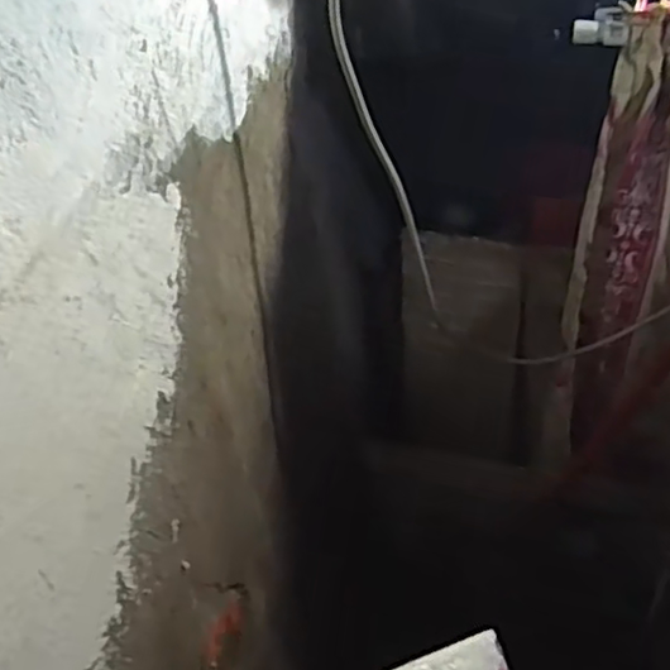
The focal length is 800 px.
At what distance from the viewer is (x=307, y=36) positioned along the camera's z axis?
32.09 inches

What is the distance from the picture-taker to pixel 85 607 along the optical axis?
1.860ft

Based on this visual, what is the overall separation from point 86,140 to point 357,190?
1.999 ft

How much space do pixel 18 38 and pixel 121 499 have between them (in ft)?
1.108

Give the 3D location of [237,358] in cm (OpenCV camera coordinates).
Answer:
(-9.6, 2.2, 77.7)

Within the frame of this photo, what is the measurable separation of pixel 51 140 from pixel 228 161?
243 millimetres

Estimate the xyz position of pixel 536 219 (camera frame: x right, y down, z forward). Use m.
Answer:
(0.263, -0.152, 1.047)

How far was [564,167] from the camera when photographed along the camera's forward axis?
100.8 centimetres

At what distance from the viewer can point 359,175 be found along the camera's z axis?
3.445ft

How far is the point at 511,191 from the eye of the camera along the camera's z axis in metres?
1.022

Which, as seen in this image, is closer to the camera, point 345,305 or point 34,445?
point 34,445

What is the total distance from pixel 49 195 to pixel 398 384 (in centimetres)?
79.7

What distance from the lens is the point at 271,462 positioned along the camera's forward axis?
896mm

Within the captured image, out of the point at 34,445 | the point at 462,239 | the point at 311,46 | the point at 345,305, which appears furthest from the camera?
the point at 345,305

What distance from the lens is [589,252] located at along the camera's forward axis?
868 millimetres

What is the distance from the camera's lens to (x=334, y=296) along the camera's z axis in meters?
1.108

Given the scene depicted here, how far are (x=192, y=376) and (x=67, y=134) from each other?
27.1cm

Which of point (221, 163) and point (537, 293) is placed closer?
point (221, 163)

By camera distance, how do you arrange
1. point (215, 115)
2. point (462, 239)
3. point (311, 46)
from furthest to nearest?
1. point (462, 239)
2. point (311, 46)
3. point (215, 115)

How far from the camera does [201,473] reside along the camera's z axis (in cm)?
72.8

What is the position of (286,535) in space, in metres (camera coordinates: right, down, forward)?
(-0.056, 0.225, 0.935)

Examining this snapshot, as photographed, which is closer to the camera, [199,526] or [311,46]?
[199,526]

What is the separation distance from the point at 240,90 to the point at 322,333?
467mm
